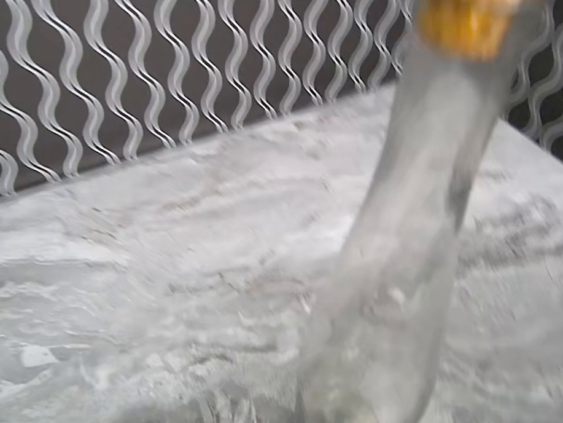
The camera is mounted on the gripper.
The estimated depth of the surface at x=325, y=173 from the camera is 54 cm.
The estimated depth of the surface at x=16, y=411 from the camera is 34 cm.
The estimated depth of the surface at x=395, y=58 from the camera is 70 cm.
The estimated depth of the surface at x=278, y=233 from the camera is 47 cm.
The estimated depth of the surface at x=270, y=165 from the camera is 55 cm.
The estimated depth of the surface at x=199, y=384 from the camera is 35 cm.
